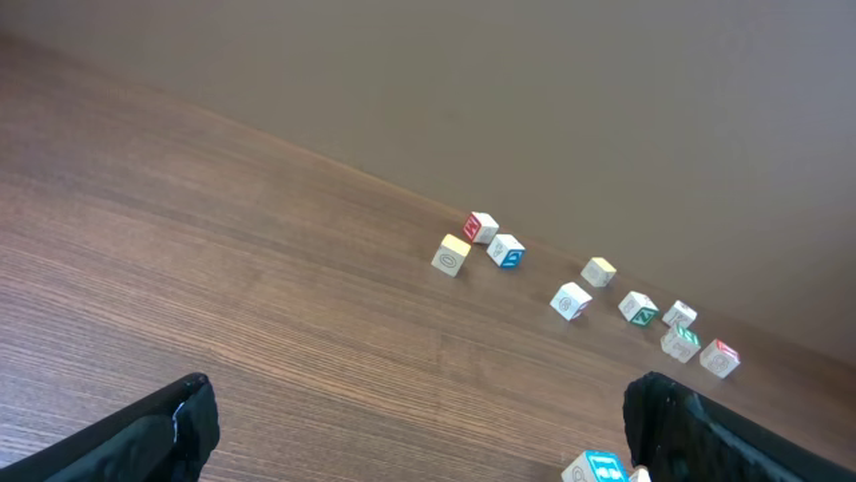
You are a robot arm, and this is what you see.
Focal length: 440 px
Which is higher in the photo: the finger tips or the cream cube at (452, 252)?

the cream cube at (452, 252)

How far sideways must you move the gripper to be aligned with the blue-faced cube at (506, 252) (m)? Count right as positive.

0.093

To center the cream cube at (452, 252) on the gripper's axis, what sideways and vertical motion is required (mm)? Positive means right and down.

[24, 144]

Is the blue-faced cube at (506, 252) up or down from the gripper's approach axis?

down

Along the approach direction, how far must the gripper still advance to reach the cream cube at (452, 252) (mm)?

346

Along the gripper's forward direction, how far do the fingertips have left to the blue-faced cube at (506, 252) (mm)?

402

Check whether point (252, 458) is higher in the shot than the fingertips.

no

